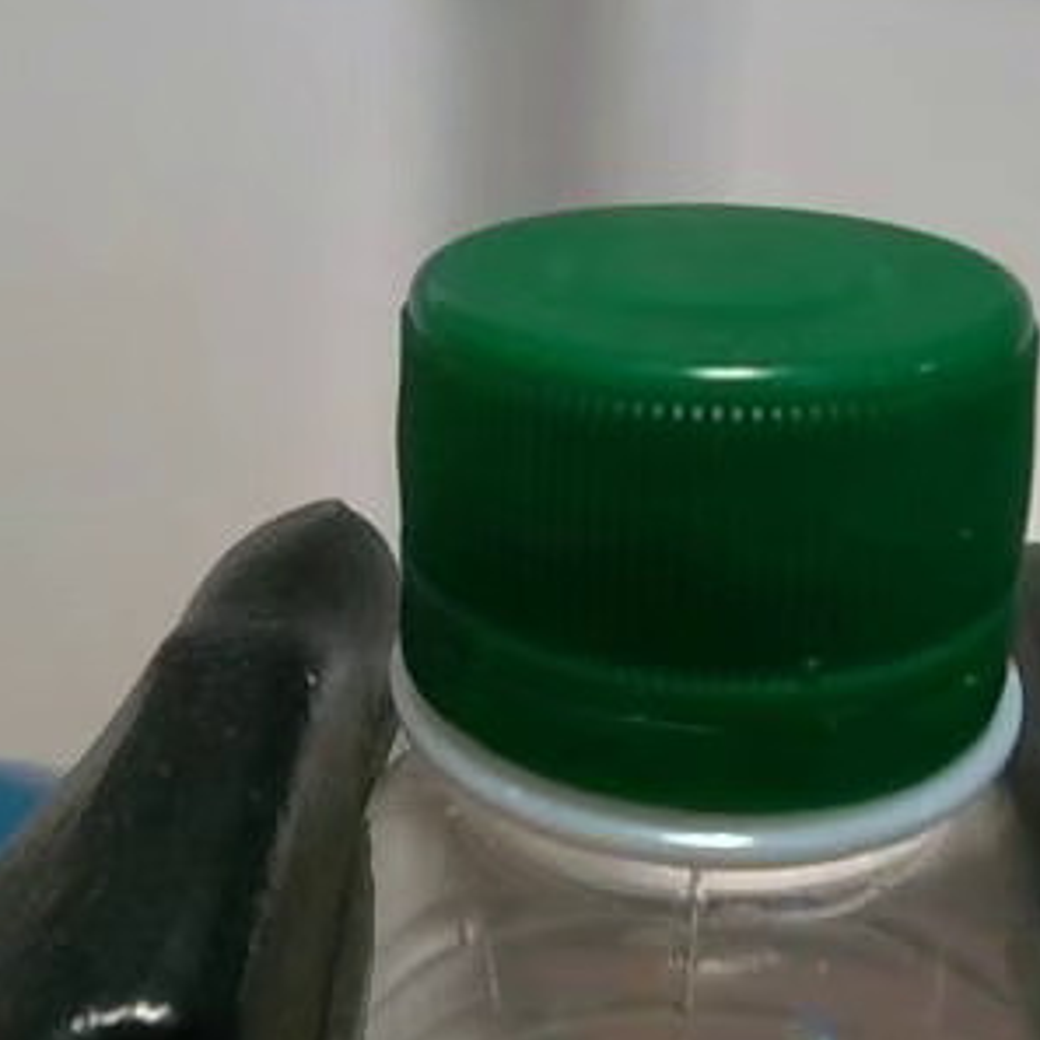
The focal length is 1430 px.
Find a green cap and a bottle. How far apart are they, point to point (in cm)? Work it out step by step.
Green cap: pixel (716, 442), depth: about 5.9 cm
Bottle: pixel (747, 660), depth: about 6.2 cm
Offset in the image plane: about 1.0 cm
Depth offset = 6.2 - 5.9 = 0.3 cm
Total distance = sqrt(offset in the image plane^2 + depth offset^2) = sqrt(1.0^2 + 0.3^2) = 1.0 cm
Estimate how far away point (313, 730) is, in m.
0.067
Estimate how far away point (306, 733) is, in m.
0.067
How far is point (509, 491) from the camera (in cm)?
6.4
